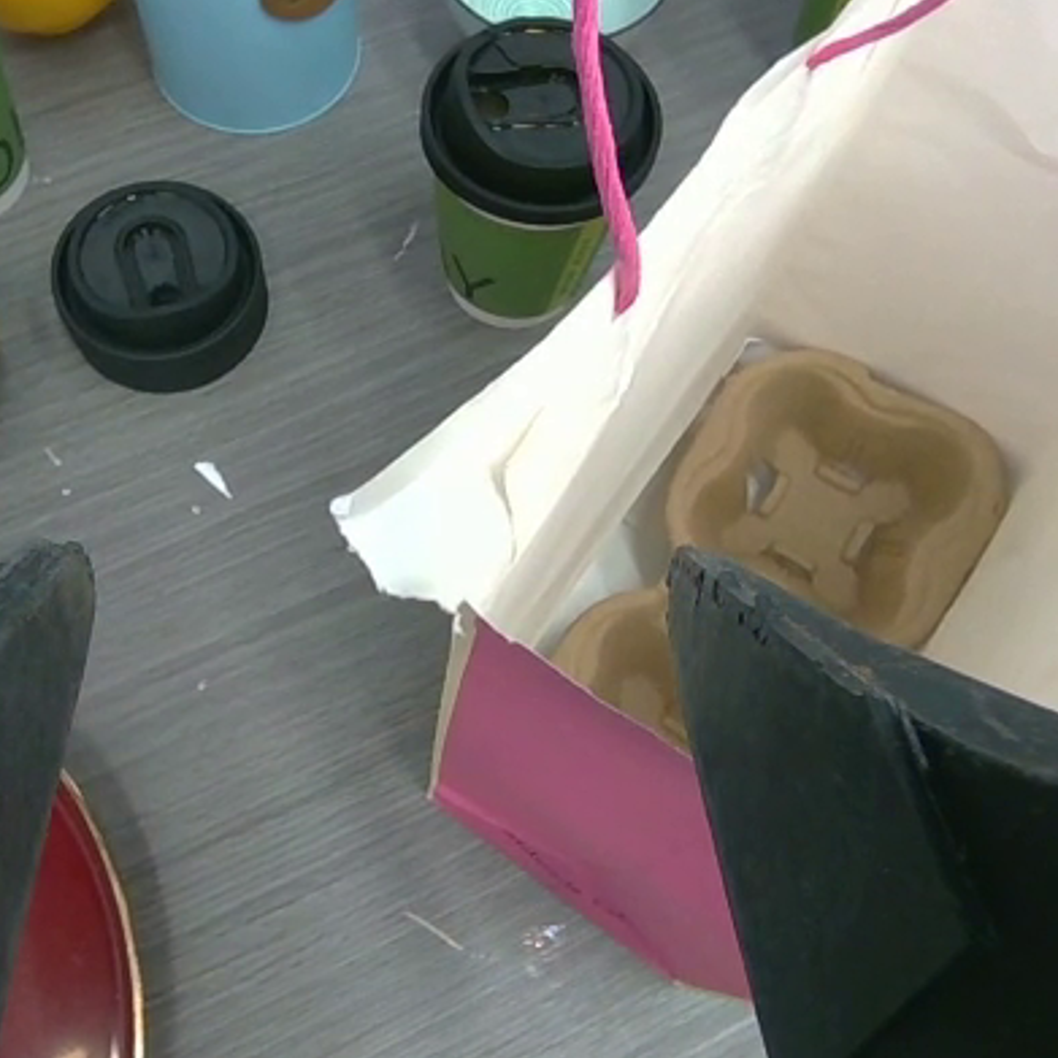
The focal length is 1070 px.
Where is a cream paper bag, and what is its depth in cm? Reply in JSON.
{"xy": [1002, 204], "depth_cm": 29.4}
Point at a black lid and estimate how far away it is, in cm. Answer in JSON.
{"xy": [161, 277], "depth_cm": 44.0}
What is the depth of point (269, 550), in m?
0.437
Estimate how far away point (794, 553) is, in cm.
41.8
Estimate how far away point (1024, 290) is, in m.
0.314
